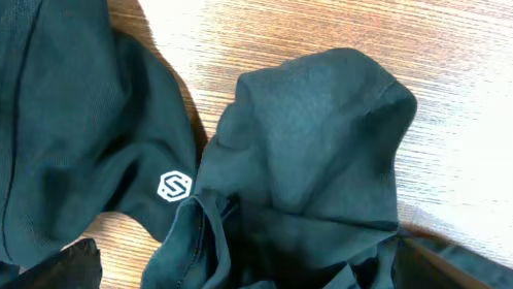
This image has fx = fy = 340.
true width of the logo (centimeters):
1.7
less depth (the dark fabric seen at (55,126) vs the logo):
dark fabric
